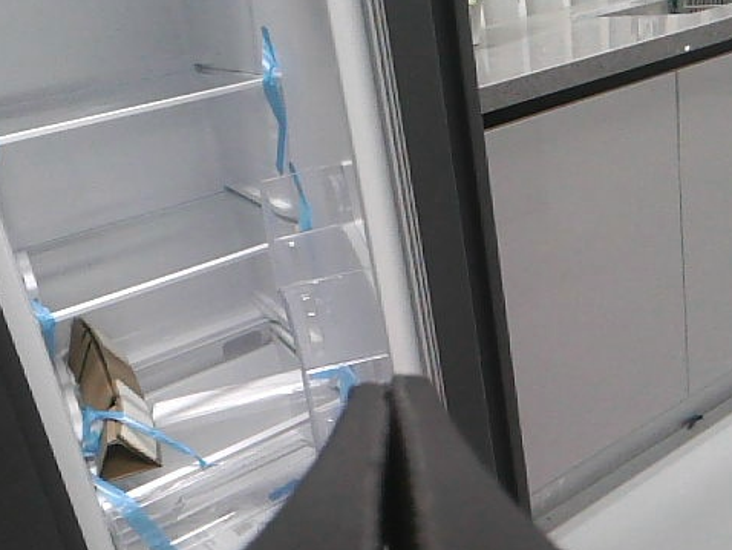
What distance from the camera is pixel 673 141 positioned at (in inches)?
53.54

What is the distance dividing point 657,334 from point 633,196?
11.25 inches

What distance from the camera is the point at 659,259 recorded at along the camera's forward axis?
4.619 ft

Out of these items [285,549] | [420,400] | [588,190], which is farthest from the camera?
[588,190]

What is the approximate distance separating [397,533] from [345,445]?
1.2cm

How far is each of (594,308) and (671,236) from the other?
0.23m

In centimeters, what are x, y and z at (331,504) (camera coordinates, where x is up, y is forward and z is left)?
(-2.4, 8.1, 0.4)

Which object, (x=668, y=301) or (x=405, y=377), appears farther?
(x=668, y=301)

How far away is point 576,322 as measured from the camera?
1.33m

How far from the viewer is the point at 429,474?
0.281 feet

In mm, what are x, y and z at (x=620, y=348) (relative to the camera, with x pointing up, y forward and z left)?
(-136, 1399, -475)

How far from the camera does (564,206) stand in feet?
4.15

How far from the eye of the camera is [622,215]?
1.34 metres

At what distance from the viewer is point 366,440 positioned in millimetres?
94

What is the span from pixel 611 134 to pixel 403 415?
1281 millimetres

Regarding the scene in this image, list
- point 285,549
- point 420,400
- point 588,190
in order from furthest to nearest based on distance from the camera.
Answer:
point 588,190
point 420,400
point 285,549

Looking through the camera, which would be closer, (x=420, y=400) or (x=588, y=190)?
(x=420, y=400)

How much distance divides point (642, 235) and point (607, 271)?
0.11 metres

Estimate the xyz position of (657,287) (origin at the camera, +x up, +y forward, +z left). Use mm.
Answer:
(-23, 1422, -557)

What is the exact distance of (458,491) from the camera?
8.2 centimetres

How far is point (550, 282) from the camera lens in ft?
4.20

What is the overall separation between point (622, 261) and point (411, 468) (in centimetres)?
135.5

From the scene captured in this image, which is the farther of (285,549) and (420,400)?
(420,400)
